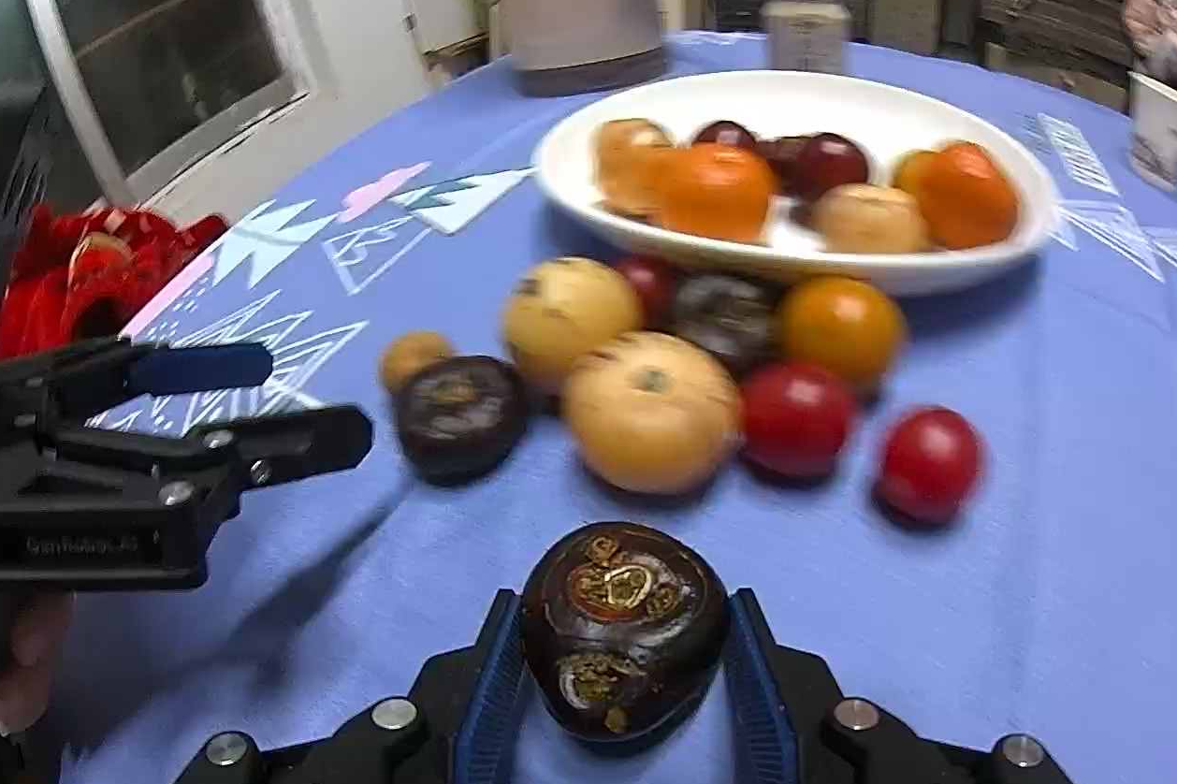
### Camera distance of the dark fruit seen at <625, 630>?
approx. 10.4 centimeters

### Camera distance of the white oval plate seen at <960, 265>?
approx. 15.7 centimeters

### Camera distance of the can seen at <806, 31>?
approx. 31.8 centimeters

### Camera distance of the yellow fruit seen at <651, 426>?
approx. 14.2 centimeters

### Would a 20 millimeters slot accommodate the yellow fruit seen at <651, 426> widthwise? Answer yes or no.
no

